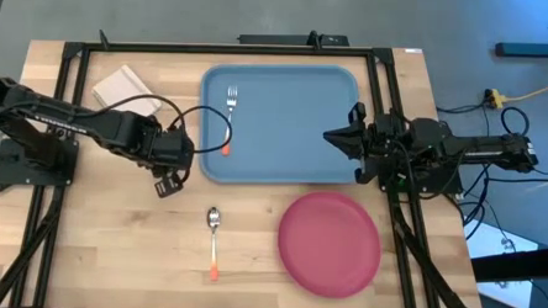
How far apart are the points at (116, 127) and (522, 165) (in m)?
0.90
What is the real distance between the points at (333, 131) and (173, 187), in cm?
36.8
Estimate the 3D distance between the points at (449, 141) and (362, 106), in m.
0.20
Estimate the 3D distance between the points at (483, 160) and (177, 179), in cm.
71.3
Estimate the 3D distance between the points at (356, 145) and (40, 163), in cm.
71.5
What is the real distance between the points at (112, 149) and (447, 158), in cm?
70.2
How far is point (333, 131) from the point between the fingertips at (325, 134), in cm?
2.0
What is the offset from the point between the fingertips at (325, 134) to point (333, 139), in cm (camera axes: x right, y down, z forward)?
1.6, 1.0, -1.0
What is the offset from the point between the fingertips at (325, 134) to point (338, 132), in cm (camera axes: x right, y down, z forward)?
2.9, -0.6, -0.3
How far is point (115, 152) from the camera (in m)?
0.69
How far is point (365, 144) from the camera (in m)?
0.84
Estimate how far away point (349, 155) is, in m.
0.86
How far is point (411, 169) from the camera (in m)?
0.92
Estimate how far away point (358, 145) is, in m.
0.83
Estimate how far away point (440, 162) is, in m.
0.84
